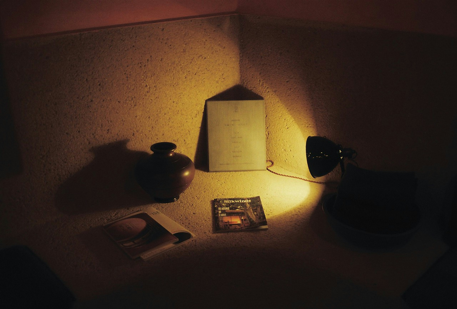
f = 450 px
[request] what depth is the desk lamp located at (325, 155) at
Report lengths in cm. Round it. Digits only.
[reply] 163
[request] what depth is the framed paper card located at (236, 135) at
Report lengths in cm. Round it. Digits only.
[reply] 214
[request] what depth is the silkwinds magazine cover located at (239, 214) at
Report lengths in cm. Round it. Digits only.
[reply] 178
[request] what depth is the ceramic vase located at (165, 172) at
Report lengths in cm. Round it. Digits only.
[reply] 179
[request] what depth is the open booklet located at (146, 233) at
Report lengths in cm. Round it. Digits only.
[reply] 166
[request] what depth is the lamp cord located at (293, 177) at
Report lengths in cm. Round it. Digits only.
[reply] 209
